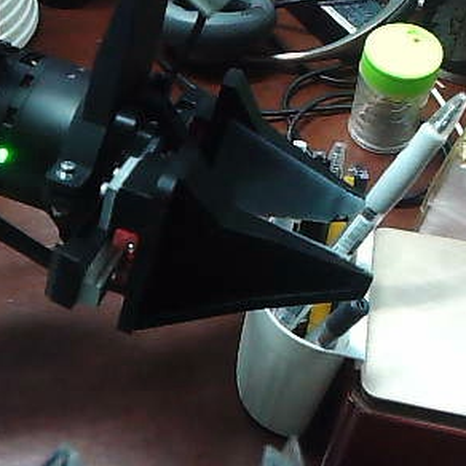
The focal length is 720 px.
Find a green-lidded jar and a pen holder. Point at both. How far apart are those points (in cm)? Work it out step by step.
Green-lidded jar: pixel (402, 55), depth ≈ 46.6 cm
Pen holder: pixel (284, 374), depth ≈ 32.3 cm
Gap across the image ≈ 18.8 cm
Depth gap = 46.6 - 32.3 = 14.3 cm
Straight-line distance = √(gap across the image² + depth gap²) = √(18.8² + 14.3²) = 23.6 cm
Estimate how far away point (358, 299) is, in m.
0.258
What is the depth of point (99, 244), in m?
0.225
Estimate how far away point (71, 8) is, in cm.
61.6
